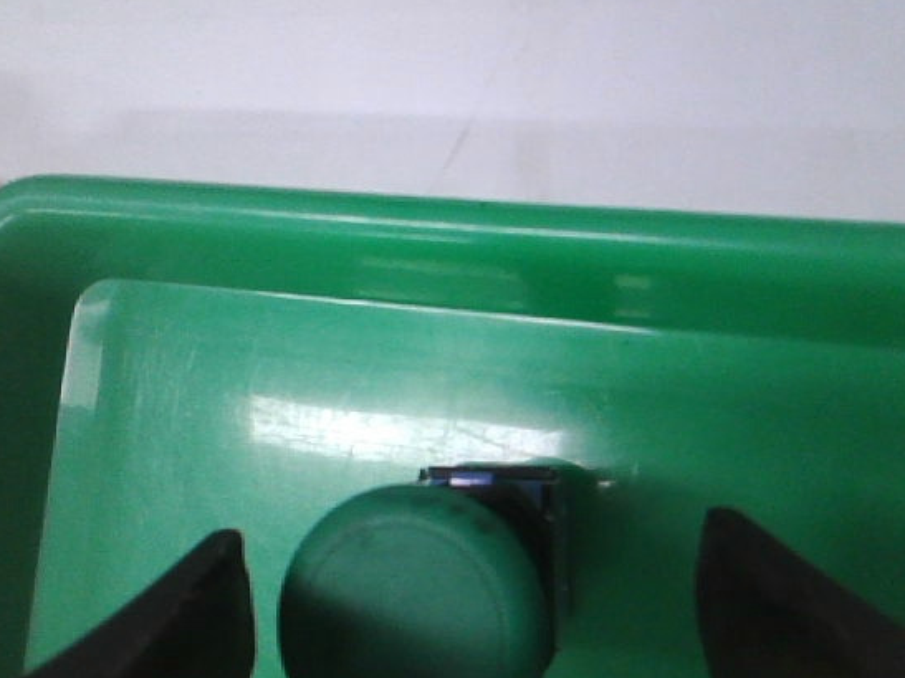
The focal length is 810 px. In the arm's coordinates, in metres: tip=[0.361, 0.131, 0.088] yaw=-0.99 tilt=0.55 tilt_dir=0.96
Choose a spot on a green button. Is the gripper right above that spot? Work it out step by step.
Green button: at (416, 625)
Going straight down, the gripper lands at: (485, 583)
Error right in the image: about -0.008 m
Error up in the image: about -0.004 m
Image right, in the arm's axes = (cos(yaw), sin(yaw)) = (cos(-0.99), sin(-0.99)) = (0.549, -0.836)
Image up, in the arm's axes = (-sin(yaw), cos(yaw)) = (0.836, 0.549)
Move = error right * image right + error up * image up = -0.008 * (0.549, -0.836) + (-0.004) * (0.836, 0.549) = (-0.008, 0.004) m
New position = tip + move = (0.361, 0.131) + (-0.008, 0.004) = (0.353, 0.135) m
Distance to move = sqrt((-0.008)^2 + 0.004^2) = 0.009 m
Lined up (within 0.02 m)? 0.009 < 0.02, so yes
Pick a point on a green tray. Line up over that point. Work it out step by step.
Green tray: at (268, 353)
Going straight down, the gripper lands at: (485, 583)
Error right in the image: about -0.069 m
Error up in the image: about 0.048 m
Image right, in the arm's axes = (cos(yaw), sin(yaw)) = (cos(-0.99), sin(-0.99)) = (0.549, -0.836)
Image up, in the arm's axes = (-sin(yaw), cos(yaw)) = (0.836, 0.549)
Move = error right * image right + error up * image up = -0.069 * (0.549, -0.836) + 0.048 * (0.836, 0.549) = (0.002, 0.084) m
New position = tip + move = (0.361, 0.131) + (0.002, 0.084) = (0.363, 0.215) m
Distance to move = sqrt(0.002^2 + 0.084^2) = 0.084 m
Already lined up (within 0.02 m)? 0.084 >= 0.02, so no
